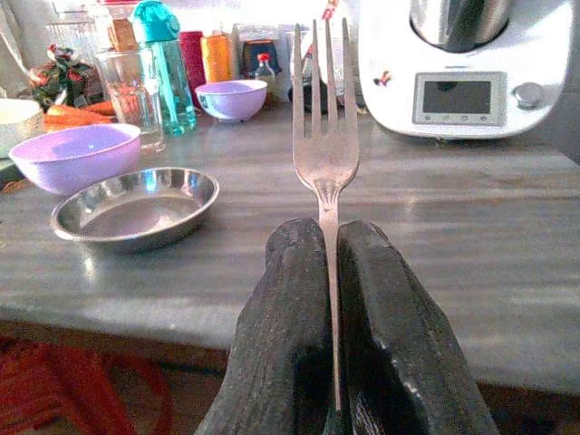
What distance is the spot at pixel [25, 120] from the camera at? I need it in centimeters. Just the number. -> 51.7
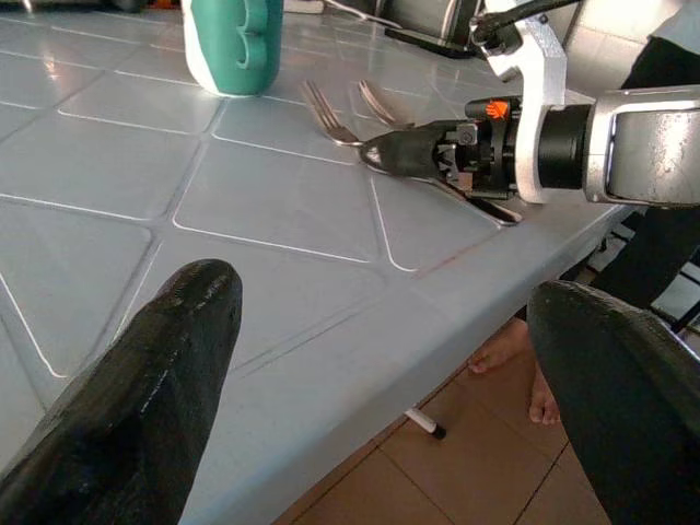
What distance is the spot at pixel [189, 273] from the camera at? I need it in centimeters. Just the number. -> 8.8
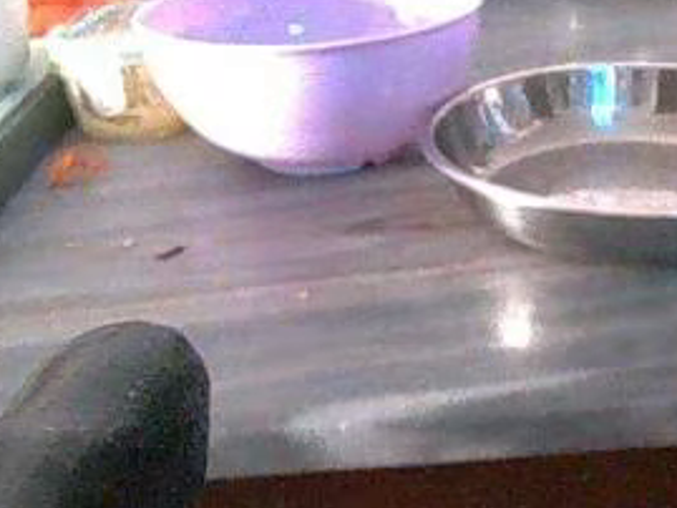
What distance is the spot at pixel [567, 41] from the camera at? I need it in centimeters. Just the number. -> 58.1
